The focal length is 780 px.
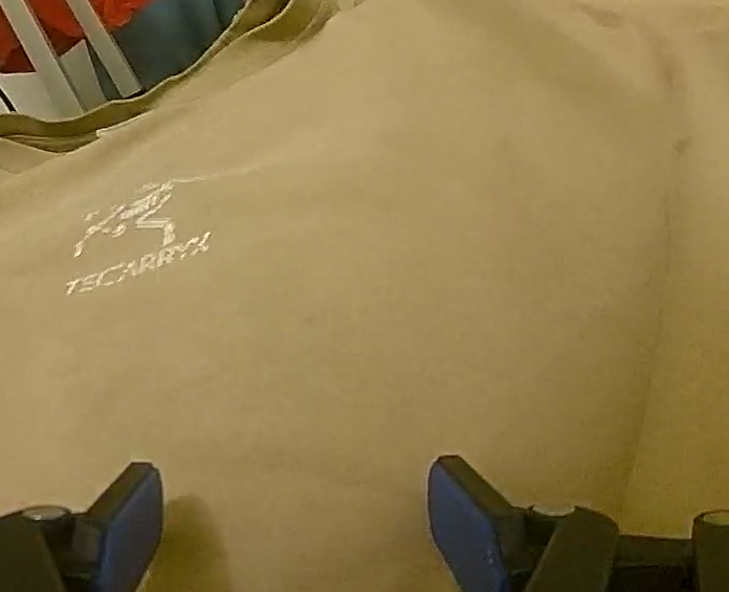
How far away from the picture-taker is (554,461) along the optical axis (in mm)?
141

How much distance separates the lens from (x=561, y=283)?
17.7 centimetres

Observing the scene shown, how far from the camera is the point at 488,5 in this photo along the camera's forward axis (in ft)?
1.02

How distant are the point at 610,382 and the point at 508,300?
3.0 centimetres

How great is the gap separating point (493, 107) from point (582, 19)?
2.60 inches

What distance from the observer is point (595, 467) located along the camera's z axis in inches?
5.50

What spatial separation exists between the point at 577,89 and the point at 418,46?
3.28 inches

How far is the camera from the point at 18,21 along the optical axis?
802 mm

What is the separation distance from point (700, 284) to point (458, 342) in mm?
56

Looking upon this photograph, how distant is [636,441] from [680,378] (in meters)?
0.02

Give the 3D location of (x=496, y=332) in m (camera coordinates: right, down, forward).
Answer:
(0.028, 0.008, 0.166)

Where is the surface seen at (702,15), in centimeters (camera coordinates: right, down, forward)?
(12.8, -10.4, 26.1)

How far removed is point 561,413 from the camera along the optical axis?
0.493 feet

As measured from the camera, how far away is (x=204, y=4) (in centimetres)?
126.7

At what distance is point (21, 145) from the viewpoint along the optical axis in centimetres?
42.1

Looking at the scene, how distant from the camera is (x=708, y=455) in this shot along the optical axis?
134 millimetres

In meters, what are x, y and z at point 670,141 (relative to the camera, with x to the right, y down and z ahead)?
(0.087, -0.043, 0.206)
